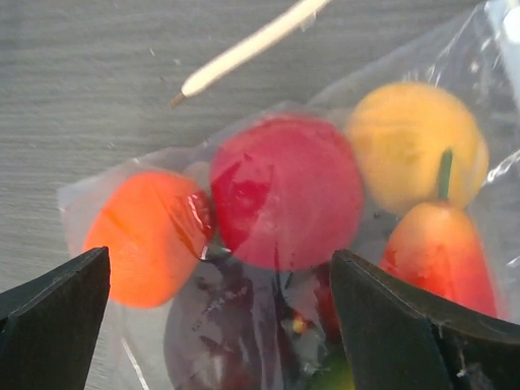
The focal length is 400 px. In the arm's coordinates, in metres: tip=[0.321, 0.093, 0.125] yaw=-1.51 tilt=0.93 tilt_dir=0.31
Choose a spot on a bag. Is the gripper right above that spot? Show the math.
Bag: at (415, 165)
Going straight down, the gripper lands at: (247, 249)
Error right in the picture ~ 0.073 m
Error up in the picture ~ 0.037 m
Picture right, in the arm's axes = (cos(yaw), sin(yaw)) = (cos(-1.51), sin(-1.51)) = (0.061, -0.998)
Picture up, in the arm's axes = (-sin(yaw), cos(yaw)) = (0.998, 0.061)
Move = error right * picture right + error up * picture up = 0.073 * (0.061, -0.998) + 0.037 * (0.998, 0.061) = (0.041, -0.071) m
Target = tip + move = (0.321, 0.093) + (0.041, -0.071) = (0.362, 0.022) m
Distance to move = sqrt(0.041**2 + (-0.071)**2) = 0.082 m
Lined up (within 0.02 m)? 0.082 >= 0.02, so no
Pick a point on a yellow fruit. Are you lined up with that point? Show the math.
Yellow fruit: at (402, 128)
Going straight down, the gripper lands at: (247, 249)
Error right in the picture ~ 0.068 m
Error up in the picture ~ 0.053 m
Picture right, in the arm's axes = (cos(yaw), sin(yaw)) = (cos(-1.51), sin(-1.51)) = (0.061, -0.998)
Picture up, in the arm's axes = (-sin(yaw), cos(yaw)) = (0.998, 0.061)
Move = error right * picture right + error up * picture up = 0.068 * (0.061, -0.998) + 0.053 * (0.998, 0.061) = (0.057, -0.065) m
Target = tip + move = (0.321, 0.093) + (0.057, -0.065) = (0.378, 0.028) m
Distance to move = sqrt(0.057**2 + (-0.065)**2) = 0.086 m
Lined up (within 0.02 m)? 0.086 >= 0.02, so no
